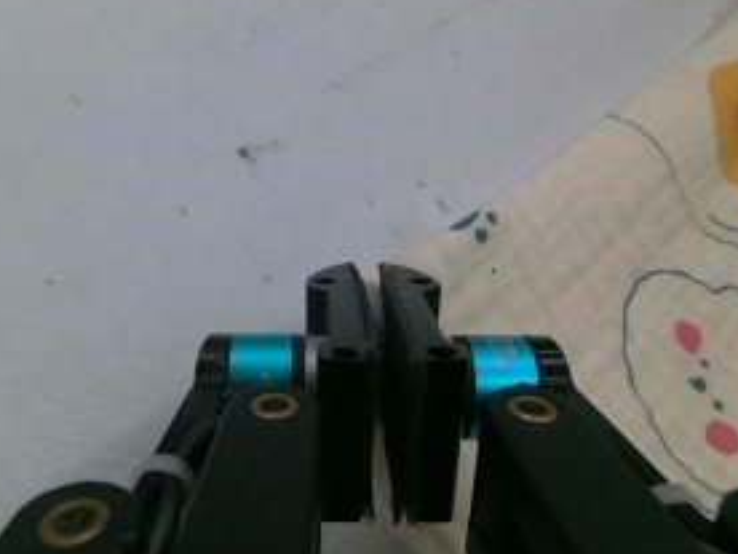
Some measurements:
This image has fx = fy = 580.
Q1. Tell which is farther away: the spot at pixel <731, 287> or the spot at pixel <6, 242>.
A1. The spot at pixel <731, 287>.

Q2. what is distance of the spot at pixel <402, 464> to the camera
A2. About 0.084 m.

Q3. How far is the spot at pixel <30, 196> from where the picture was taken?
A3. About 0.151 m.

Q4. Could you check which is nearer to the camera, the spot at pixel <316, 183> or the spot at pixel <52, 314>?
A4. The spot at pixel <52, 314>.

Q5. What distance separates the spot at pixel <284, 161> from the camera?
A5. About 0.172 m.

